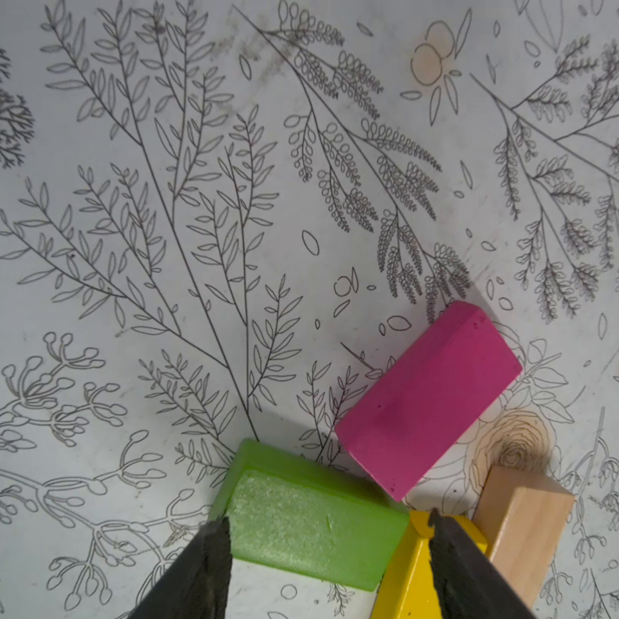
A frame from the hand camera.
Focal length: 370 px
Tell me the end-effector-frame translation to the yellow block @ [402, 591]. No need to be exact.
right by 3 centimeters / down by 5 centimeters / forward by 2 centimeters
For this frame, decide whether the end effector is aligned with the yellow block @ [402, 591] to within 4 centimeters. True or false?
false
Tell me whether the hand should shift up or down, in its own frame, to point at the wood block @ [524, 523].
down
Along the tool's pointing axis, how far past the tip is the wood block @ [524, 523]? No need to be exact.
~3 centimeters
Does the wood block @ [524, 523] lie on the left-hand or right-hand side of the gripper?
right
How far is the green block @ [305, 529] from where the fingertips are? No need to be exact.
~2 centimeters
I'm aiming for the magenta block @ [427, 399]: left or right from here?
right
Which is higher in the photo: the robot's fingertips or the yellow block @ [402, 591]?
the robot's fingertips
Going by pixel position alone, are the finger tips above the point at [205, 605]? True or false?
true
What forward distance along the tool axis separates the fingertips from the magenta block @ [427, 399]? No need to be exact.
~3 centimeters
